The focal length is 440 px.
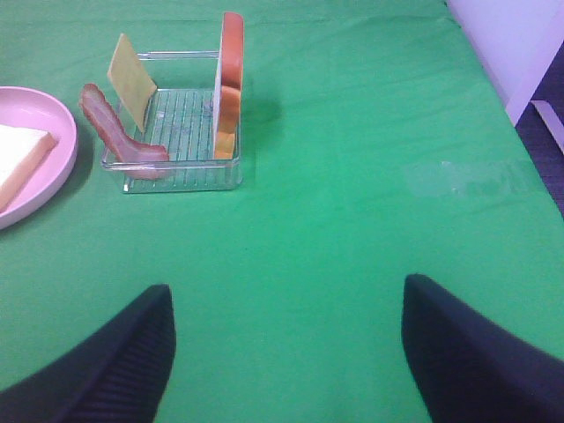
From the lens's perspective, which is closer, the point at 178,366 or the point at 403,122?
the point at 178,366

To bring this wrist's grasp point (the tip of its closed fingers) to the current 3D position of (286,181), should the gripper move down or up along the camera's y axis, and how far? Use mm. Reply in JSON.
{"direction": "up", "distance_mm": 46}

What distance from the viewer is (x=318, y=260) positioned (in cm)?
41.4

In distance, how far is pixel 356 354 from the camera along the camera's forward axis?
36.0 cm

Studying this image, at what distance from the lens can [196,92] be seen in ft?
1.857

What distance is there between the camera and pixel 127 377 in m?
0.087

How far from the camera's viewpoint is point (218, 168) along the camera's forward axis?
44.9 cm

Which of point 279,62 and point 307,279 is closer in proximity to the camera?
point 307,279

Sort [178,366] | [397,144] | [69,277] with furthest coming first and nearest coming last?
[397,144] > [69,277] > [178,366]

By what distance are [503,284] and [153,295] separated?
0.382 metres

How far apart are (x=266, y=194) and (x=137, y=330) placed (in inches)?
14.68

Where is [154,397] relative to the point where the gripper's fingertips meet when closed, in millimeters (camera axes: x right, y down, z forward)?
(-30, 15, -18)

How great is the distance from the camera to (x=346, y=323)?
376 mm

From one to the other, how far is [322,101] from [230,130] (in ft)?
0.527

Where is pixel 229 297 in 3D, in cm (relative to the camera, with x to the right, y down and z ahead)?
(-4.6, 9.0, 38.8)

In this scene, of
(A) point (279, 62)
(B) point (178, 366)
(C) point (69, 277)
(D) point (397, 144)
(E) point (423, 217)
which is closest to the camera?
(B) point (178, 366)

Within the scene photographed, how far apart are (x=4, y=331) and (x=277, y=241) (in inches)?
9.48

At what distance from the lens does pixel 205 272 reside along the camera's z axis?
15.88 inches

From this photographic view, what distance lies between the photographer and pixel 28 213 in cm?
42.6

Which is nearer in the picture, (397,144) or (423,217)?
(423,217)

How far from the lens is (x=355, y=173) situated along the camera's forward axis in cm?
48.5

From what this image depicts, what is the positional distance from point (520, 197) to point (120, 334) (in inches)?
18.68

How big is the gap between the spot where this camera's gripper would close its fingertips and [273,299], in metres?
0.275

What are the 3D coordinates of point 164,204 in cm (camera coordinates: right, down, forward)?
(-12.0, 0.8, 45.2)

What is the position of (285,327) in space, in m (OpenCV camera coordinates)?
(0.003, 0.111, 0.373)

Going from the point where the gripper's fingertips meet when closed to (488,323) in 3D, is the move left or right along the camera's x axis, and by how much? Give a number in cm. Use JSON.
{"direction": "right", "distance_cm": 4.2}

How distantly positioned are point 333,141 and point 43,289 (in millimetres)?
331
